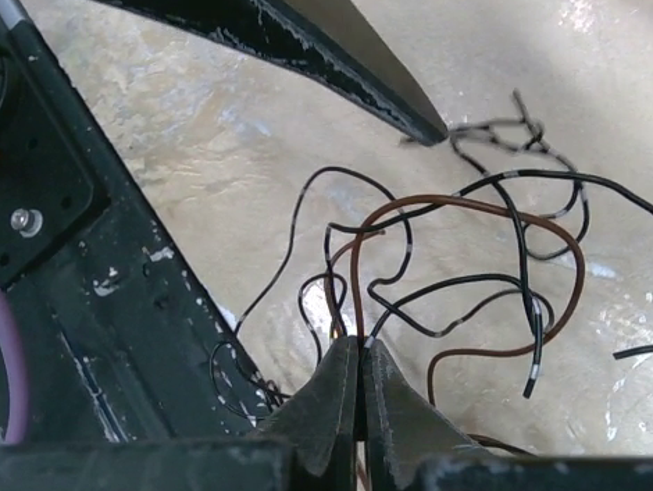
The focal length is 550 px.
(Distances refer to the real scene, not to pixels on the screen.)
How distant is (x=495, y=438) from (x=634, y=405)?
4.6 cm

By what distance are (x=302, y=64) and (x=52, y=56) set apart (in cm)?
24.1

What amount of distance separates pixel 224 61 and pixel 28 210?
0.11m

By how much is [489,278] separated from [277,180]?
9.7 centimetres

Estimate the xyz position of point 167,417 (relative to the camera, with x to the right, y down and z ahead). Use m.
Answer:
(-0.064, 0.069, 0.219)

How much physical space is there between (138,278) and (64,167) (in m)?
0.07

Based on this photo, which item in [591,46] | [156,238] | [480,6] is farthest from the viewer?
[156,238]

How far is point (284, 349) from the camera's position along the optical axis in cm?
21.3

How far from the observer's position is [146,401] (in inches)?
8.81

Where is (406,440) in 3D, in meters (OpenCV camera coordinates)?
(0.012, 0.028, 0.077)

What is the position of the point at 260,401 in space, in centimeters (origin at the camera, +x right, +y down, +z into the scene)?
(-2.5, 6.0, 20.8)

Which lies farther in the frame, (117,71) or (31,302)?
(117,71)

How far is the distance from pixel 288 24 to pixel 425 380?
5.17 inches

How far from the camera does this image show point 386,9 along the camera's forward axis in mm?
237

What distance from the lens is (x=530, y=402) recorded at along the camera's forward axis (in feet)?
0.58

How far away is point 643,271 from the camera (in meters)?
0.17

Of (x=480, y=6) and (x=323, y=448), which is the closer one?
(x=323, y=448)

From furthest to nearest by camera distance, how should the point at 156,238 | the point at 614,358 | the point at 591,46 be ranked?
the point at 156,238, the point at 591,46, the point at 614,358

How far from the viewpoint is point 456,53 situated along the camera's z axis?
0.722 feet

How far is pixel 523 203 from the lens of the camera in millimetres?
195

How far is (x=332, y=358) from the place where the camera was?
123mm

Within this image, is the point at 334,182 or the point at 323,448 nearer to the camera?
the point at 323,448

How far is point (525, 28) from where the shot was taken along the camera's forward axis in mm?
212
